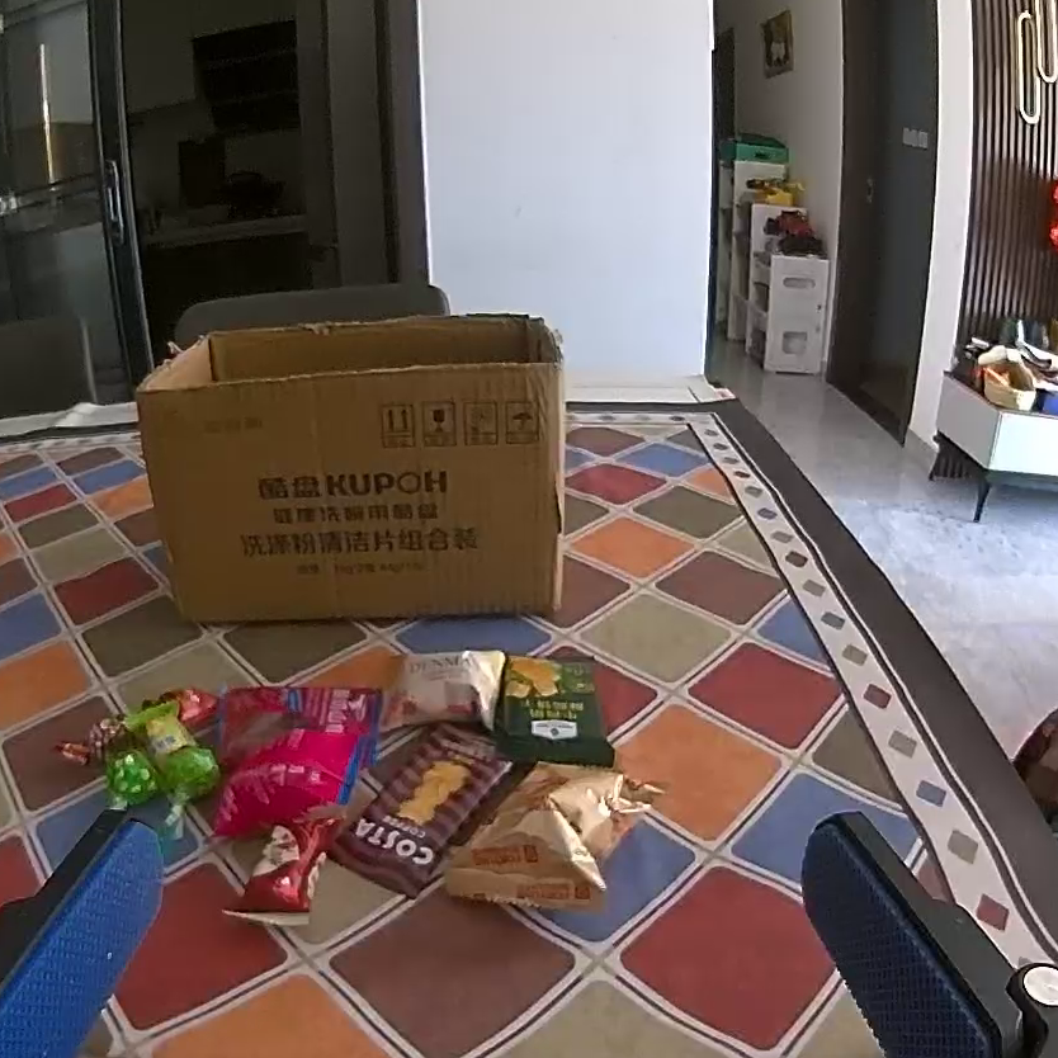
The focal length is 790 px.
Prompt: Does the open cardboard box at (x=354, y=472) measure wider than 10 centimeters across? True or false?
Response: true

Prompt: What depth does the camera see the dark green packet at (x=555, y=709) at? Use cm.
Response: about 36.7 centimeters

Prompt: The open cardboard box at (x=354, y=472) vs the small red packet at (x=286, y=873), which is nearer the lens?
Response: the small red packet

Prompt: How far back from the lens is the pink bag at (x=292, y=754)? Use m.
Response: about 0.312 meters

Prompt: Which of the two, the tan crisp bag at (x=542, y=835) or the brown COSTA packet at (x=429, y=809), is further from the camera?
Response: the brown COSTA packet

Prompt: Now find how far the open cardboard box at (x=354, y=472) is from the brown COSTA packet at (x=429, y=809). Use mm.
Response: about 183 millimeters

